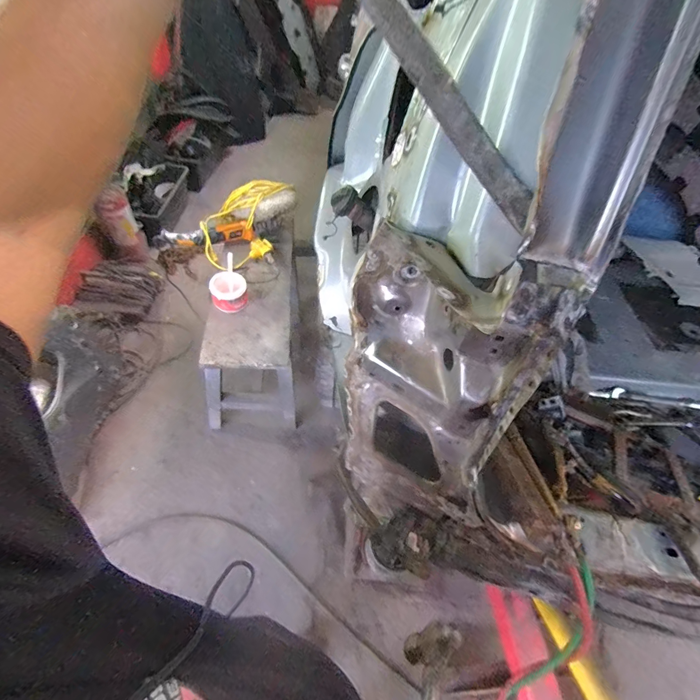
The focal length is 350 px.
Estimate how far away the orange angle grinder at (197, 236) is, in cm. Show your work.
Edge pixels: (153, 241), (253, 229)
Actual size ≈ 36.4 cm
Apparent size = √((253 − 153)² + (241 − 229)²) = 101 px
Distance from the camera = focal length × actual size ÷ apparent size = 350 × 36.4 ÷ 101 = 126.1 cm
